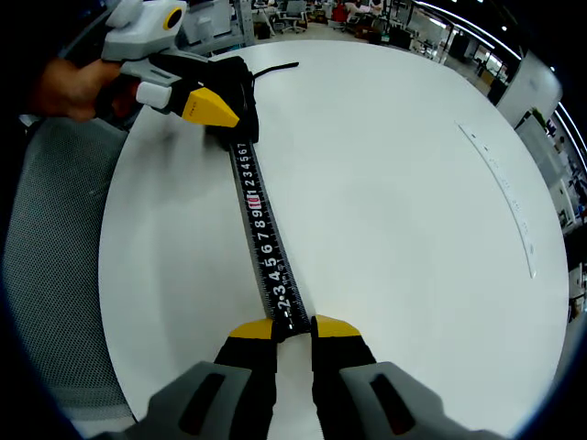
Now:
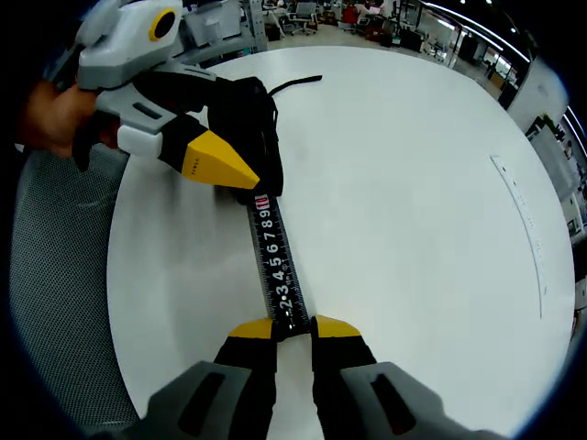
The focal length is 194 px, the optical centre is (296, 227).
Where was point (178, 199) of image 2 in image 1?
[173, 154]
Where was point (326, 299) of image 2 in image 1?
[293, 216]
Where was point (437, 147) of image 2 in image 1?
[401, 113]
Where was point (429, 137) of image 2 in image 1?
[394, 105]
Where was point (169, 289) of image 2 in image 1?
[157, 222]
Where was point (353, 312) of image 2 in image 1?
[318, 228]
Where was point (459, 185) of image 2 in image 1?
[421, 141]
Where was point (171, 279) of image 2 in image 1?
[161, 214]
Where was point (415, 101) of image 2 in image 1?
[385, 81]
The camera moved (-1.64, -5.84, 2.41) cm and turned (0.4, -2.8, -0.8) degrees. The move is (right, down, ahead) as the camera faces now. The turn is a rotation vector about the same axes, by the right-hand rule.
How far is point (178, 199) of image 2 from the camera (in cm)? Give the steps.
Match in image 1: (173, 154)
Lens distortion: too large to triangulate
Depth by eye ≈ 16.8 cm
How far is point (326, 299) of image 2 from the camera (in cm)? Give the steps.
Match in image 1: (293, 216)
Lens distortion: small
With the camera's turn undone = (293, 216) rotated by (-0.4, 2.8, 0.8) degrees = (303, 217)
Parallax in y = 217 − 299 = -82 px
Pixels from centre = 217 − 227 = -10 px
Depth = (focal length × move down − pixels from centre × move ahead) / parallax = (194 × (-5.84) − (-10) × 2.41) / (-82) = (-1132.96 − (-24.1)) / (-82) = -1108.86 / (-82) = 13.5 cm
